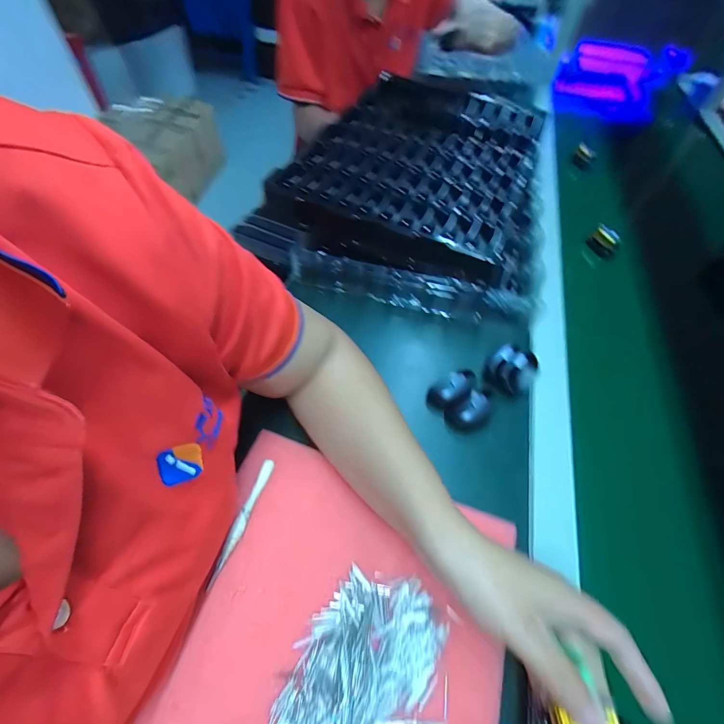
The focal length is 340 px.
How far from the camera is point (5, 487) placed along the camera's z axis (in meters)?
0.14

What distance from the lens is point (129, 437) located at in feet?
0.59

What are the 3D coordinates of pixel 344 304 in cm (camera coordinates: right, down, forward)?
(-2.4, -8.2, 48.7)

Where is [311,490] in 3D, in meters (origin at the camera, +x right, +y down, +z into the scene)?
(-0.047, 0.120, 0.318)

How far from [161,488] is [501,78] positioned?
1.24m

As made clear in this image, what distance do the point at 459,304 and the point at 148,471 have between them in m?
0.38

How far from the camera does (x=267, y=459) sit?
32.9 cm

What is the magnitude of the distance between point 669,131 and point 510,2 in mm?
1202

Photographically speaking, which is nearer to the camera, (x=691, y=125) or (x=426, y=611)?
(x=426, y=611)

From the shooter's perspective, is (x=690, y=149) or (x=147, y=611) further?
(x=690, y=149)

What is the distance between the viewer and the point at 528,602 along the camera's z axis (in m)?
0.22

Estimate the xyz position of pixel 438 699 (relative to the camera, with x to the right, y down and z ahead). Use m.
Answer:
(0.055, 0.241, 0.244)

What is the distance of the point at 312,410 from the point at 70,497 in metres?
0.19

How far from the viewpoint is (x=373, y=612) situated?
0.27 m

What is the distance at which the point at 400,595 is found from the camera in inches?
10.97

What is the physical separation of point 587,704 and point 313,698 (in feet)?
0.57

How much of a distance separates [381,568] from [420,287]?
0.31m

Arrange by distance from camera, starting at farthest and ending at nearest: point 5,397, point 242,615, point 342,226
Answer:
point 342,226
point 242,615
point 5,397

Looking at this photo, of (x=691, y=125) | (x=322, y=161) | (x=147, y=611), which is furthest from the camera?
(x=691, y=125)

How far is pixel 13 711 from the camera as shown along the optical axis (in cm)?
14.6

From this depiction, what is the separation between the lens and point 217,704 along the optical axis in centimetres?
23.9

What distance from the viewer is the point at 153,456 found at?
19.1 cm

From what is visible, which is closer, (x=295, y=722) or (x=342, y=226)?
(x=295, y=722)
